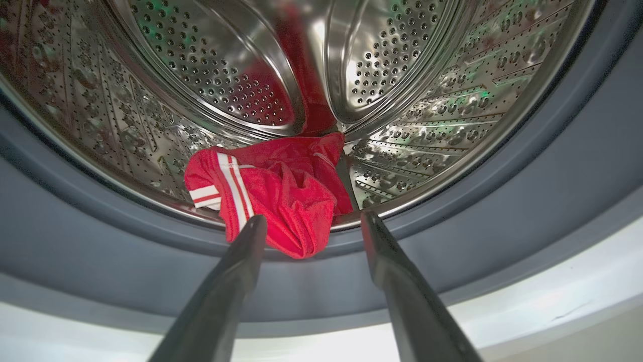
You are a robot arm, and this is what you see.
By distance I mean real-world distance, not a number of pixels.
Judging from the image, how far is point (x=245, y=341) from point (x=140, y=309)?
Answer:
About 0.066 meters.
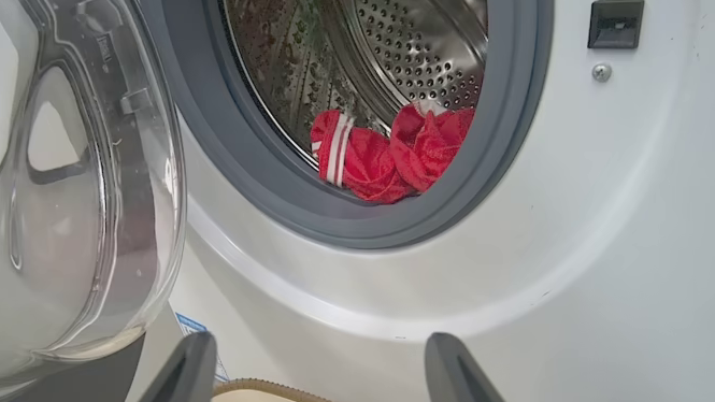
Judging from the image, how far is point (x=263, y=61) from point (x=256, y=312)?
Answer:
About 0.259 meters.
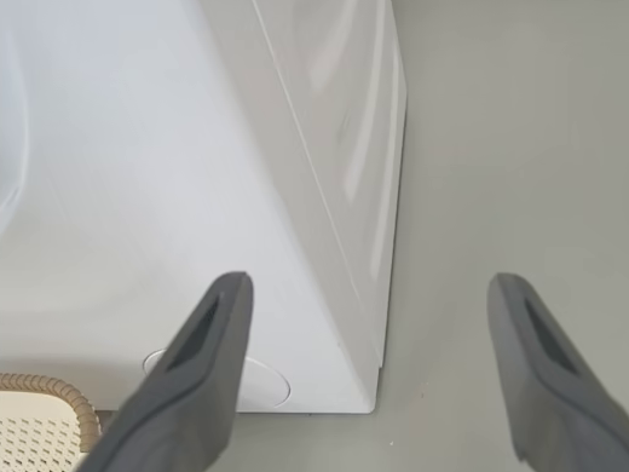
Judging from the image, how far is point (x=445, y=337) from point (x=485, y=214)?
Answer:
About 0.133 meters.
